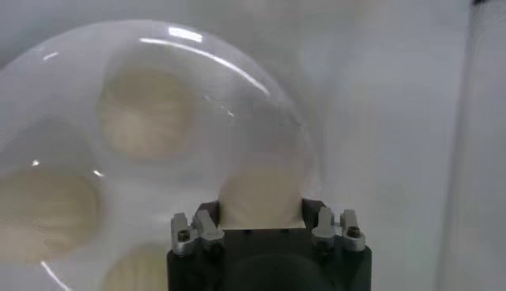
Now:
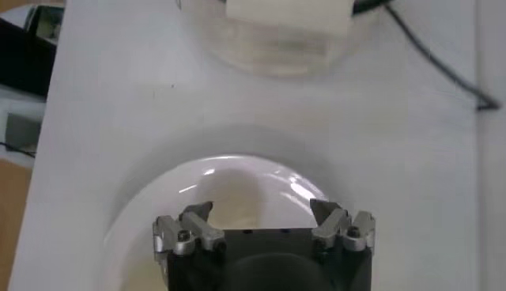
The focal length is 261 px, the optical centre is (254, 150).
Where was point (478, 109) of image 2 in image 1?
[475, 3]
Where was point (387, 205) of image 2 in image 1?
[355, 111]
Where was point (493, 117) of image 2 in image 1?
[489, 15]
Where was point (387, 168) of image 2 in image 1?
[359, 66]
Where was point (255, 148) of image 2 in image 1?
[193, 25]
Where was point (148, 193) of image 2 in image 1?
[28, 68]
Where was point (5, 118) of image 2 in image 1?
out of view
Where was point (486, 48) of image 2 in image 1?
out of view
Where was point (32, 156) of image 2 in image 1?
out of view
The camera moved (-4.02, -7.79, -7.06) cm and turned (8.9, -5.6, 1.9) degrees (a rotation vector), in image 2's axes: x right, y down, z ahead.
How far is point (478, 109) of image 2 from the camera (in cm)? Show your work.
Match in image 1: (475, 3)
Lens distortion: small
With the camera's turn undone = (475, 3) rotated by (-8.9, 5.6, -1.9) degrees = (498, 35)
Parallax in y = 35 - 109 = -74 px
Pixels from centre = 35 - 150 = -115 px
Depth = (focal length × move down - pixels from centre × move ahead) / parallax = (261 × (-7.79) - (-115) × (-7.06)) / (-74) = (-2033.19 - 811.9) / (-74) = -2845.09 / (-74) = 38.4 cm
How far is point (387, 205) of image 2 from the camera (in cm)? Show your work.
Match in image 1: (355, 111)
Lens distortion: small
With the camera's turn undone = (355, 111) rotated by (-8.9, 5.6, -1.9) degrees = (383, 147)
Parallax in y = 147 - 205 = -58 px
Pixels from centre = 147 - 150 = -3 px
Depth = (focal length × move down - pixels from centre × move ahead) / parallax = (261 × (-7.79) - (-3) × (-7.06)) / (-58) = (-2033.19 - 21.18) / (-58) = -2054.37 / (-58) = 35.4 cm
